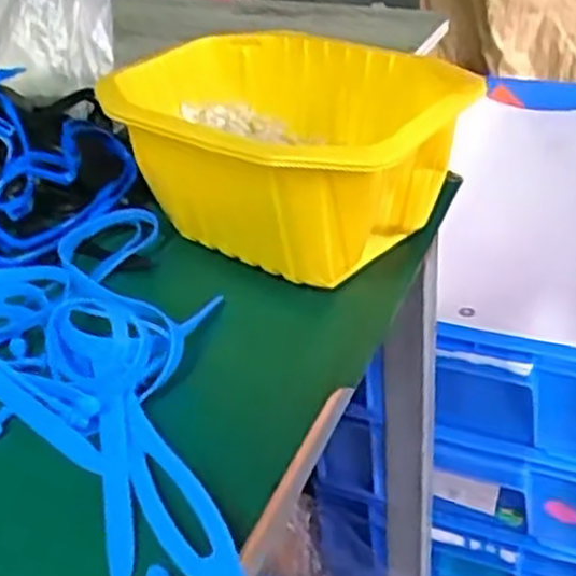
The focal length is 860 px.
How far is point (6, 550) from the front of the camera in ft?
1.381

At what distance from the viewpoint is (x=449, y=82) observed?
0.553 meters

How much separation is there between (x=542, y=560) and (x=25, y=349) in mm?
646

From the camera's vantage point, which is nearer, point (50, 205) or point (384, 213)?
point (384, 213)

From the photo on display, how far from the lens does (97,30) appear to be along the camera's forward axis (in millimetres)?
862

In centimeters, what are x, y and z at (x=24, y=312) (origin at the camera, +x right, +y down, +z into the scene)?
(-17.2, 1.6, 57.1)

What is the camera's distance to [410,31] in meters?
1.264

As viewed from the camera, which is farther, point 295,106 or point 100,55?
point 100,55

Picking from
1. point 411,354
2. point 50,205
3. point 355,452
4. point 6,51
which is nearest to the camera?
point 50,205

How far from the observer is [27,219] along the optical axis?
67.4 cm

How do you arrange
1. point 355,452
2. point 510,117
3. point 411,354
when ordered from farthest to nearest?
point 510,117
point 355,452
point 411,354

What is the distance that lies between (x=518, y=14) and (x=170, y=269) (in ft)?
3.746

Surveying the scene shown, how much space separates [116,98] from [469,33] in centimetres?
112.0

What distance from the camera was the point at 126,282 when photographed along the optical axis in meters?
0.616

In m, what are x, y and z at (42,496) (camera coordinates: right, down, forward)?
(-0.123, 0.105, 0.444)

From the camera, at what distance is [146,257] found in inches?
24.63

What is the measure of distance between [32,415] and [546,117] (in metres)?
0.996

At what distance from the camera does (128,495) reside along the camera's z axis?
0.431 meters

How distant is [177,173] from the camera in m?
0.573

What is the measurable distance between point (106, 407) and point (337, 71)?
311 mm

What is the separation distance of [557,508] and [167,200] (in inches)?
21.86

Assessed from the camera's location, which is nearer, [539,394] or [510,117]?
[539,394]

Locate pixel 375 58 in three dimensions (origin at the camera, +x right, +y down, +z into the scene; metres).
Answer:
(0.062, -0.164, 0.608)
